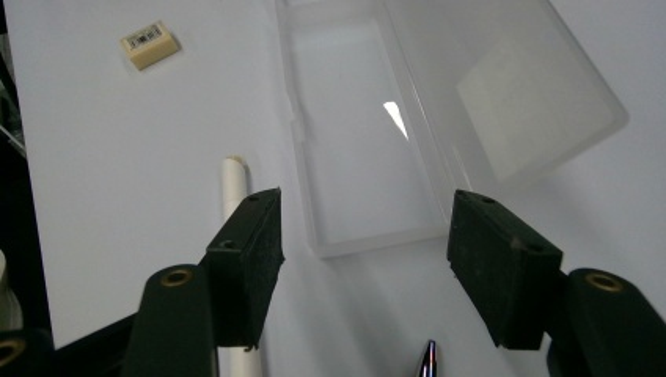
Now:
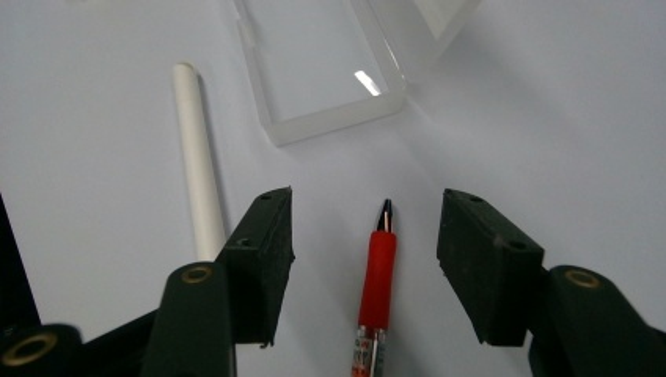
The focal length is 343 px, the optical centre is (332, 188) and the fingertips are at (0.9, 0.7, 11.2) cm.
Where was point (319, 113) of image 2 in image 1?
[367, 238]
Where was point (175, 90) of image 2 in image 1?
[222, 187]
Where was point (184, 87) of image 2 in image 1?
[232, 184]
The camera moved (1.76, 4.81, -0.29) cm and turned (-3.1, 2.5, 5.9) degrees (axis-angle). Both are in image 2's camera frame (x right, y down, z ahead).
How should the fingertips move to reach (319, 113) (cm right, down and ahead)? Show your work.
Same point in image 1: (367, 238)
Lens distortion: small
With the camera's turn undone = (367, 238) rotated by (3.1, -2.5, -5.9) degrees = (356, 216)
Shift in y = 216 - 113 = 103 px
Pixels from centre = 216 - 188 = 28 px
Depth = (focal length * move down - pixels from centre * move ahead) / shift = (343 * 4.81 - 28 * (-0.29)) / 103 = (1649.83 - (-8.12)) / 103 = 1657.95 / 103 = 16.1 cm
Right of the camera = (x - centre x) * depth / focal length = (319 - 332) * 16.1 / 343 = -0.6 cm
Down from the camera = (y - centre y) * depth / focal length = (113 - 188) * 16.1 / 343 = -3.5 cm
Offset = (right, down, depth) - fingertips = (-0.6, -3.5, 16.1) - (0.9, 0.7, 11.2) = (-1.5, -4.2, 4.9) cm
Would the fingertips close on that exact spot? no
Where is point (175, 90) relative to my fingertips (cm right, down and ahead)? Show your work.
Same point in image 1: (222, 187)
Lens distortion: small
With the camera's turn undone = (222, 187) rotated by (3.1, -2.5, -5.9) degrees = (205, 181)
Shift in y = 181 - 90 = 91 px
Pixels from centre = 181 - 188 = -7 px
Depth = (focal length * move down - pixels from centre * move ahead) / shift = (343 * 4.81 - (-7) * (-0.29)) / 91 = (1649.83 - 2.03) / 91 = 1647.8 / 91 = 18.1 cm
Right of the camera = (x - centre x) * depth / focal length = (175 - 332) * 18.1 / 343 = -8.3 cm
Down from the camera = (y - centre y) * depth / focal length = (90 - 188) * 18.1 / 343 = -5.2 cm
Offset = (right, down, depth) - fingertips = (-8.3, -5.2, 18.1) - (0.9, 0.7, 11.2) = (-9.2, -5.9, 6.9) cm
Would the fingertips close on that exact spot? no
